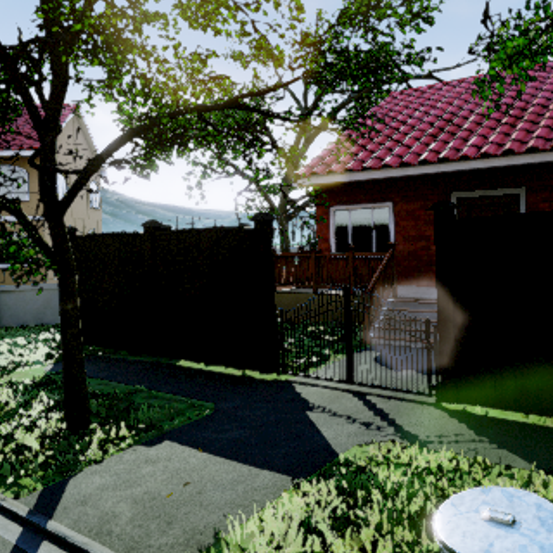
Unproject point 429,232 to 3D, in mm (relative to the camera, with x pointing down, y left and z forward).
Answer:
(-1075, -3775, 12994)

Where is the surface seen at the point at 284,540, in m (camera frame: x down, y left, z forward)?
(2.09, -0.11, 4.66)

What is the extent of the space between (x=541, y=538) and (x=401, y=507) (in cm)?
208

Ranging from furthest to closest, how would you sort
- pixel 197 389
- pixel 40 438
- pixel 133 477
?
1. pixel 197 389
2. pixel 40 438
3. pixel 133 477

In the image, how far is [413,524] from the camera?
456cm

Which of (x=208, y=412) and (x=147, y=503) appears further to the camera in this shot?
(x=208, y=412)

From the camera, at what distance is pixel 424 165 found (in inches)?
482

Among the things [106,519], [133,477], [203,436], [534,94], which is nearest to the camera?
[106,519]

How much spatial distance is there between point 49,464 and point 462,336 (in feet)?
16.4

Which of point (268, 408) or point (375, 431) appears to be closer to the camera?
point (375, 431)

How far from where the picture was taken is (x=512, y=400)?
647cm

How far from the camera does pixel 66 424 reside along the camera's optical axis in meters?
7.47

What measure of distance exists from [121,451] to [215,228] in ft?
13.5

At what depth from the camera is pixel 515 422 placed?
251 inches

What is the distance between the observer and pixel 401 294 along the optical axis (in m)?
11.9

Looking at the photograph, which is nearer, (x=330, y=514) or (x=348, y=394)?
(x=330, y=514)

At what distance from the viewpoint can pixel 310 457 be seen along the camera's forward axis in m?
6.05

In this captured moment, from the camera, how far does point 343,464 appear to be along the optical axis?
579 centimetres

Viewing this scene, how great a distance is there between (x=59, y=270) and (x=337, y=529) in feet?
15.6

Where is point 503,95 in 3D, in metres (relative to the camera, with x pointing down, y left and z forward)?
(-4.92, -6.23, 13.98)

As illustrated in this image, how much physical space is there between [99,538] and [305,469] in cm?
189

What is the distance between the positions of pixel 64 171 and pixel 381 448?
4.70 meters

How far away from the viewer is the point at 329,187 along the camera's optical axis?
1494 cm
